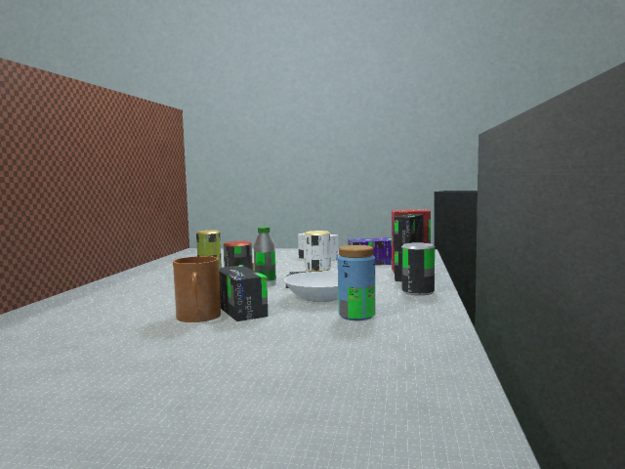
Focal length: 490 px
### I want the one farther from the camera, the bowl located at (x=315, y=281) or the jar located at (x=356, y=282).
the bowl

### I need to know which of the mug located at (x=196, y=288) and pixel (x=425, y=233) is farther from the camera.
pixel (x=425, y=233)

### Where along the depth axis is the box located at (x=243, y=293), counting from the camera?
approx. 93.3cm

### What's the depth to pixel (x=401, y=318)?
approx. 93.4cm

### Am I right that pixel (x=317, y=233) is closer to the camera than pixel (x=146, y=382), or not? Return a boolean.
false

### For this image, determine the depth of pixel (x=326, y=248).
approx. 139.6cm

